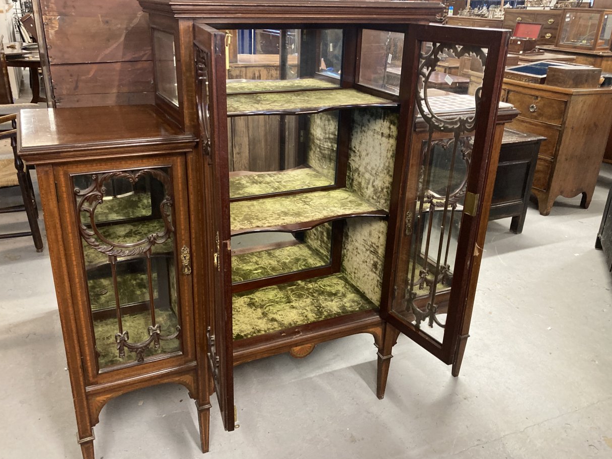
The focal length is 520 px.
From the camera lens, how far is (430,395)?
7.58 ft

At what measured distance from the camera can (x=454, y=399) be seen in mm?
2292

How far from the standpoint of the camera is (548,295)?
3139 millimetres

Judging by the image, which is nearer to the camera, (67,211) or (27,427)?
(67,211)

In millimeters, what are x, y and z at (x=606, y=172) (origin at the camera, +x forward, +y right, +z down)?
(5427, 3074, -585)

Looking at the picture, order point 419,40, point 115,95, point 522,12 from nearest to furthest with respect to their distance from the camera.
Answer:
point 419,40, point 115,95, point 522,12

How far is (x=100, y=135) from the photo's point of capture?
4.98 feet

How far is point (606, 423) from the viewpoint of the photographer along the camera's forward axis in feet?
7.18

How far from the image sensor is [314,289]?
2.37 metres

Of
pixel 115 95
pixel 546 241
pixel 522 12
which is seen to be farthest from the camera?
pixel 522 12

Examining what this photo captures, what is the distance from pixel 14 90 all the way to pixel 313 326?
266 inches

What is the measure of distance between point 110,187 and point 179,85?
0.40 metres

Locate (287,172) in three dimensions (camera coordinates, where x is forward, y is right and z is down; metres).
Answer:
(2.36, -0.09, -0.26)

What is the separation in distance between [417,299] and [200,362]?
0.84 meters

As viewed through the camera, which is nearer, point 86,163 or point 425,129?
point 86,163

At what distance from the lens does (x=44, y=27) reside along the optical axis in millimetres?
1852

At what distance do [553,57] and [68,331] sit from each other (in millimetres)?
5522

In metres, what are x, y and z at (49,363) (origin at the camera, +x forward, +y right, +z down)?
(2.38, -1.18, 0.61)

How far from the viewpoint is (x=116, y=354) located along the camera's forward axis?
1748 mm

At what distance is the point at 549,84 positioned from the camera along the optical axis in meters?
4.12

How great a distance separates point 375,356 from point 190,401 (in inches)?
35.7

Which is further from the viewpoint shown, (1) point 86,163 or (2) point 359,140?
(2) point 359,140

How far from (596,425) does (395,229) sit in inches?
46.3
